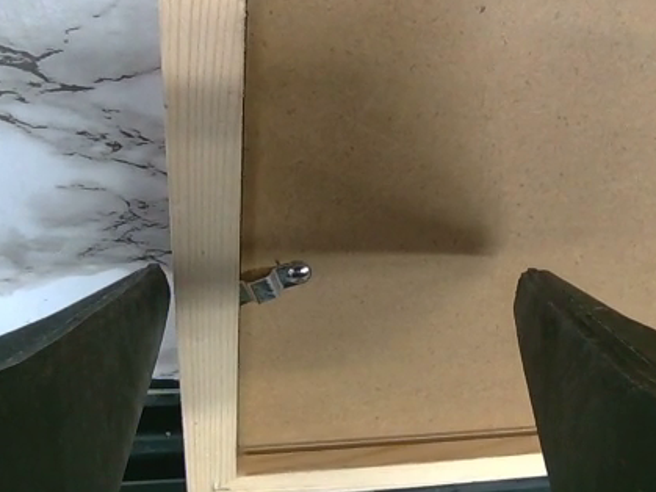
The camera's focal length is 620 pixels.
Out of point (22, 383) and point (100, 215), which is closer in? The closer one is point (22, 383).
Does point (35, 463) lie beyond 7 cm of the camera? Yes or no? Yes
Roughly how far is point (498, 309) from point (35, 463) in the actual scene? 12.3 cm or so.
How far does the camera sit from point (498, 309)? Around 17.5 cm.
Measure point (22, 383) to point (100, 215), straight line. Straight line: 7.2 cm.
